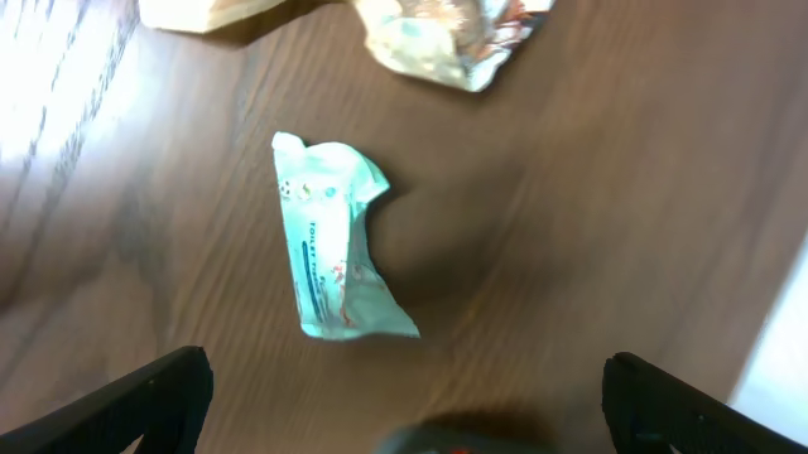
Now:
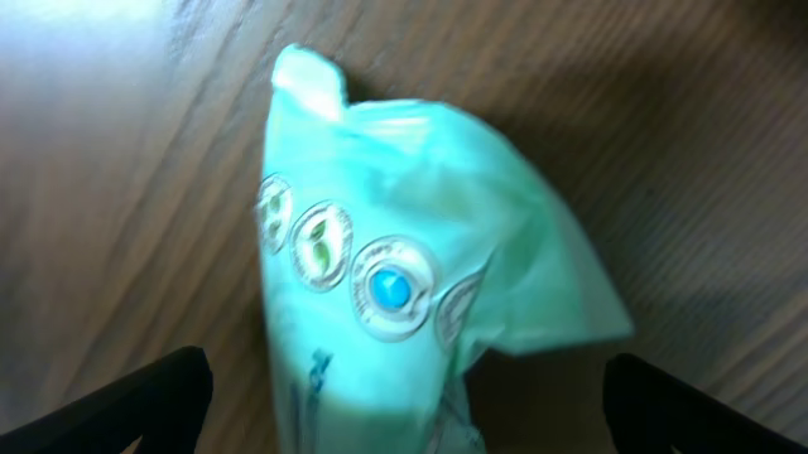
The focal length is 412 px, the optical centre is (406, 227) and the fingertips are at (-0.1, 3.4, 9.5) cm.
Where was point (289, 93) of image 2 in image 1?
[282, 148]
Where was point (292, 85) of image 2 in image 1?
[281, 146]
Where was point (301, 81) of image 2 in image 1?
[285, 143]
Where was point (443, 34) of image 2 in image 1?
[333, 121]
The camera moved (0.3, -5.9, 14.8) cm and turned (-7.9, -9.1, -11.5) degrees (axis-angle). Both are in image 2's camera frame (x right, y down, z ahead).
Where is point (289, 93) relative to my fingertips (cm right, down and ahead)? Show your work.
In image 1: (282, 148)
Lens distortion: small
Without the rotation = (282, 148) rotated by (7.9, 9.1, 11.5) degrees = (371, 74)
Parallax in x = 371 - 289 = 82 px
Pixels from centre = 371 - 406 = -35 px
Depth = (focal length · move right - pixels from centre · move ahead) / parallax = (412 · 0.3 - (-35) · 14.8) / 82 = (123.6 - (-518)) / 82 = 641.6 / 82 = 7.8 cm
Right of the camera = (x - centre x) · depth / focal length = (289 - 406) · 7.8 / 412 = -2.2 cm
Down from the camera = (y - centre y) · depth / focal length = (93 - 227) · 7.8 / 412 = -2.5 cm
Offset = (right, down, depth) - fingertips = (-2.2, -2.5, 7.8) - (-0.1, 3.4, 9.5) = (-2.1, -5.9, -1.7) cm
Between the fingers? no
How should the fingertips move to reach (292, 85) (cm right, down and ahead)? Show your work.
In image 1: (281, 146)
Lens distortion: small
Without the rotation = (281, 146) rotated by (7.9, 9.1, 11.5) degrees = (370, 71)
Parallax in x = 370 - 292 = 78 px
Pixels from centre = 370 - 406 = -36 px
Depth = (focal length · move right - pixels from centre · move ahead) / parallax = (412 · 0.3 - (-36) · 14.8) / 78 = (123.6 - (-532.8)) / 78 = 656.4 / 78 = 8.4 cm
Right of the camera = (x - centre x) · depth / focal length = (292 - 406) · 8.4 / 412 = -2.3 cm
Down from the camera = (y - centre y) · depth / focal length = (85 - 227) · 8.4 / 412 = -2.9 cm
Offset = (right, down, depth) - fingertips = (-2.3, -2.9, 8.4) - (-0.1, 3.4, 9.5) = (-2.2, -6.3, -1.1) cm
Between the fingers? no
